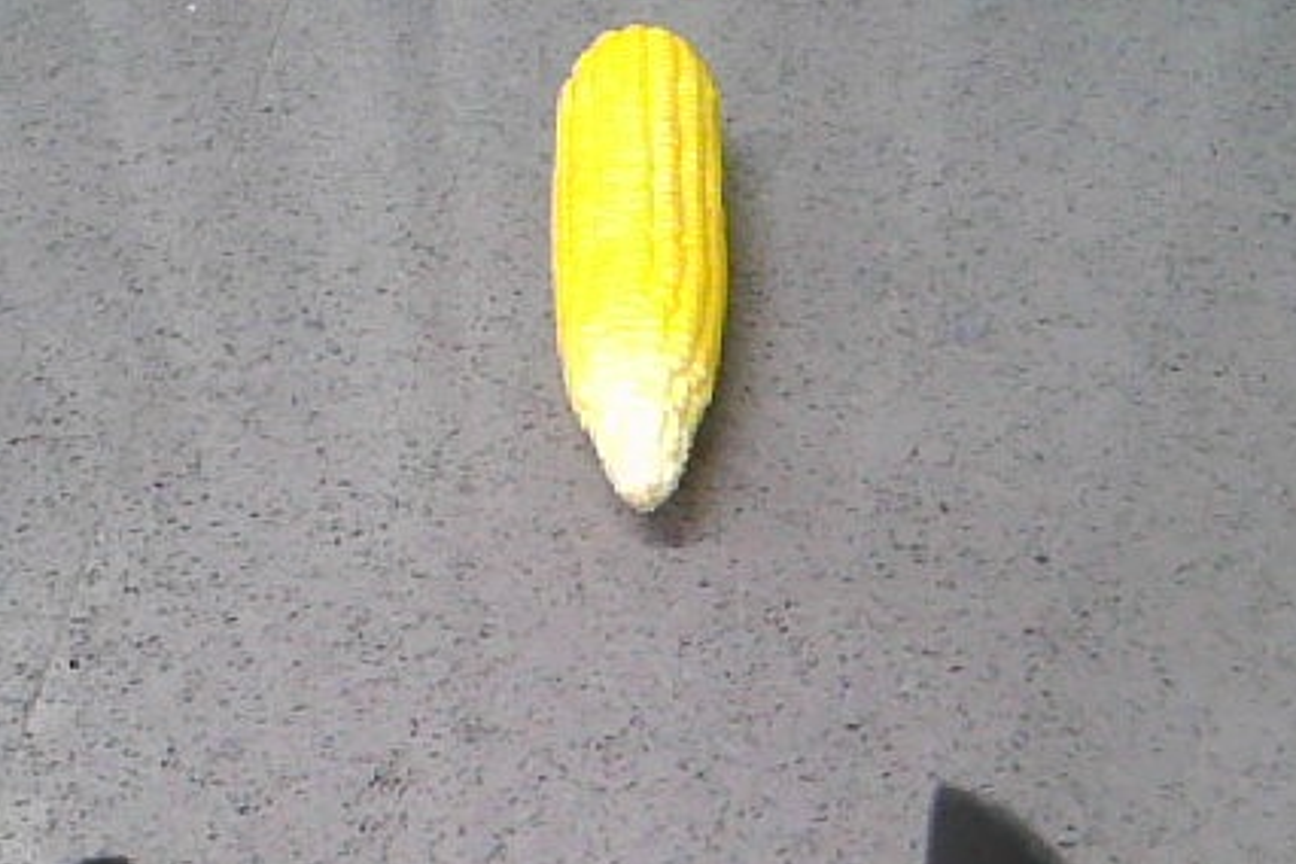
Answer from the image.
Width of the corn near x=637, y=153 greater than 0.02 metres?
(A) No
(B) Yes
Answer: B
